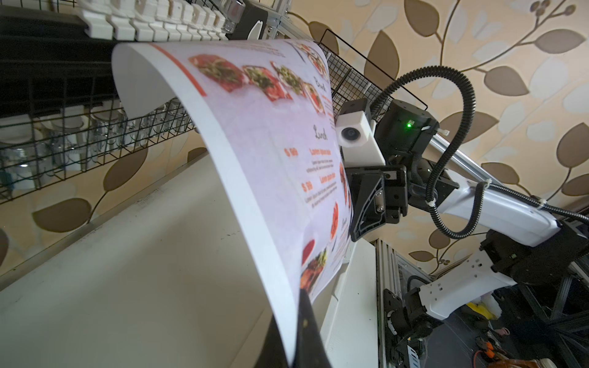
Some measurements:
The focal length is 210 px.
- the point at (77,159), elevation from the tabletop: 334 millimeters.
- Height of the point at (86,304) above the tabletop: 0 millimeters.
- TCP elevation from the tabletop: 394 millimeters.
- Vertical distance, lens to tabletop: 483 millimeters.
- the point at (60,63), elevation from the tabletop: 400 millimeters.
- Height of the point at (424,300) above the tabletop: 148 millimeters.
